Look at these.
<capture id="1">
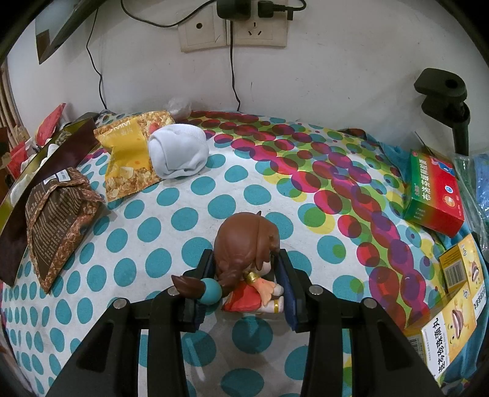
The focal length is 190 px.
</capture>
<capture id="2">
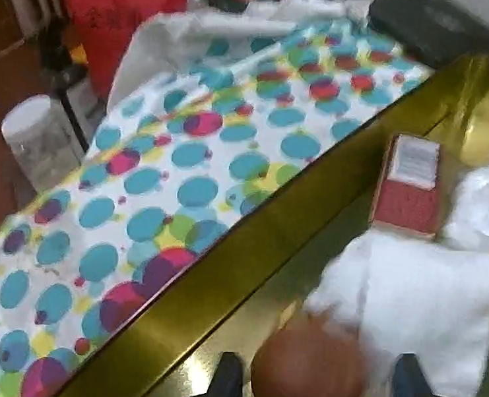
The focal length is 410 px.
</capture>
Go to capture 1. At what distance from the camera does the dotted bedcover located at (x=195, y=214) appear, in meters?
0.157 meters
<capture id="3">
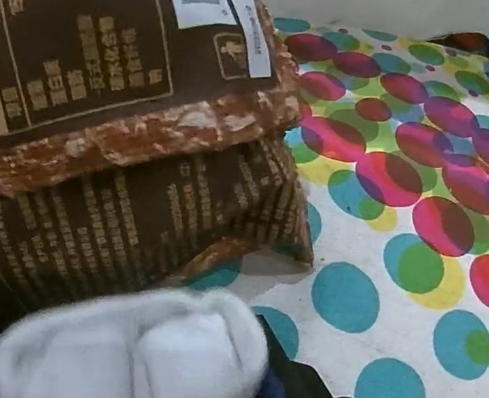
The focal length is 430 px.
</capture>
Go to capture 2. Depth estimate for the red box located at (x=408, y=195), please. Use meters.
0.172 meters
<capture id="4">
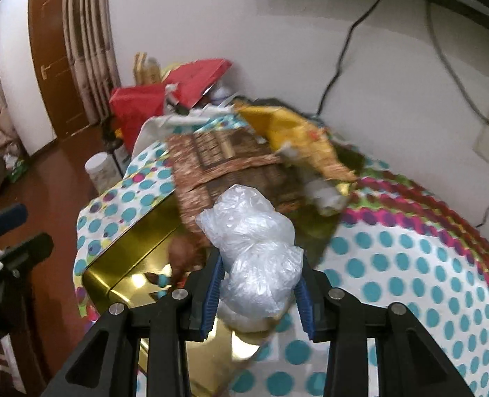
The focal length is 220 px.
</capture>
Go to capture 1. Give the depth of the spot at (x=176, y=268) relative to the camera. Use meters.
0.125 meters
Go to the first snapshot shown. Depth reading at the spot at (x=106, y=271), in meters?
0.122 meters
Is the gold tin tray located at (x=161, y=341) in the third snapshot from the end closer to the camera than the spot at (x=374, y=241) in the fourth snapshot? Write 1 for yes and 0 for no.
1
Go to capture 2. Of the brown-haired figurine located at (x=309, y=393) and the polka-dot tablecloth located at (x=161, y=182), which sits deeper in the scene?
The polka-dot tablecloth
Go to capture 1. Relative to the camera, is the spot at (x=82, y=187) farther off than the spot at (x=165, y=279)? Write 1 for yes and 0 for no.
1
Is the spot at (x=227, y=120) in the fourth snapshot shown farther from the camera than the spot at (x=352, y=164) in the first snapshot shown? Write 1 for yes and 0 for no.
1
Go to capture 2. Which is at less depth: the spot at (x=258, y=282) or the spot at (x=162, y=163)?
The spot at (x=258, y=282)
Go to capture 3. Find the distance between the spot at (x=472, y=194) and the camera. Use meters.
0.169 meters
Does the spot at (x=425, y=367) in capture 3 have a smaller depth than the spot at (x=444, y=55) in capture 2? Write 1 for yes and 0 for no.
1
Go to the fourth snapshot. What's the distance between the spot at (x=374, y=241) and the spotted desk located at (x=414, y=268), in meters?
0.068 meters
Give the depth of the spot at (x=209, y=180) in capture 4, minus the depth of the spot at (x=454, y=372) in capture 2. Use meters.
0.064 meters
